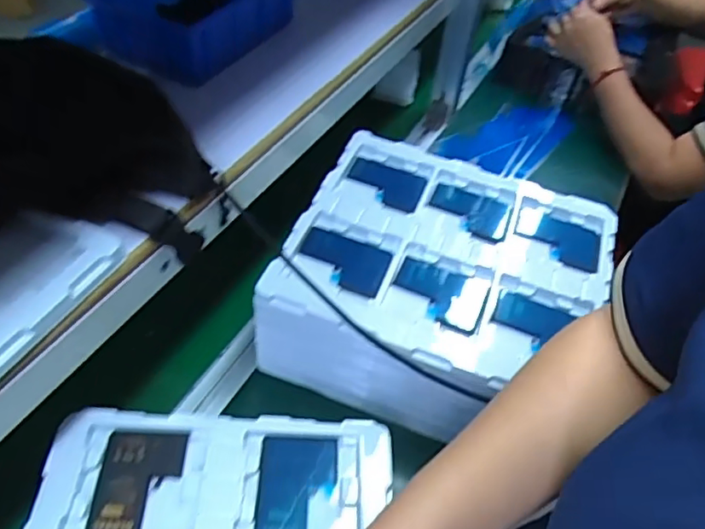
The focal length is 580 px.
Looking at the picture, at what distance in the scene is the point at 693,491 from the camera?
0.18 m

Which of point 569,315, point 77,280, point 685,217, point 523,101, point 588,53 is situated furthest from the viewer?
point 523,101

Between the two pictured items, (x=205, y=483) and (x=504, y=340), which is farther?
(x=504, y=340)

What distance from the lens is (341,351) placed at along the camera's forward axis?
546 mm

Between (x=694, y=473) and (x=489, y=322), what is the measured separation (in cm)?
36.9

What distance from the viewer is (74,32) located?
2.074ft

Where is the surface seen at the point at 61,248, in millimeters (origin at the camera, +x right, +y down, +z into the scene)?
(-204, -11, 409)

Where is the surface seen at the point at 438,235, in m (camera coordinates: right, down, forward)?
(0.090, -0.031, 0.607)

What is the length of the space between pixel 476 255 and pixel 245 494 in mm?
316

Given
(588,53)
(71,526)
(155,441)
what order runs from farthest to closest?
1. (588,53)
2. (155,441)
3. (71,526)

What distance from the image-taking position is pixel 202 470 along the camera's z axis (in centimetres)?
48.1

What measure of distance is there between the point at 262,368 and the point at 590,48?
28.56 inches

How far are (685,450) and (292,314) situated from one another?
0.38m

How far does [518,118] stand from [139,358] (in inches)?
29.41

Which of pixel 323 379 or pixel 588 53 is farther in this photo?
pixel 588 53

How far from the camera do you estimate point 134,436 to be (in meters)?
0.49

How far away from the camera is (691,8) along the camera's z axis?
42.42 inches

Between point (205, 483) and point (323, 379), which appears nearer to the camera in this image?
point (205, 483)

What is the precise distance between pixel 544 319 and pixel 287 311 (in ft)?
0.80

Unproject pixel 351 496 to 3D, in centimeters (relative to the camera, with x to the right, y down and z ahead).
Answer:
(-0.1, 19.4, 48.5)

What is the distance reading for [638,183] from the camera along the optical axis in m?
0.90

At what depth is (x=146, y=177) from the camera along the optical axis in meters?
0.45

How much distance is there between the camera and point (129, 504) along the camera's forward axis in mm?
458
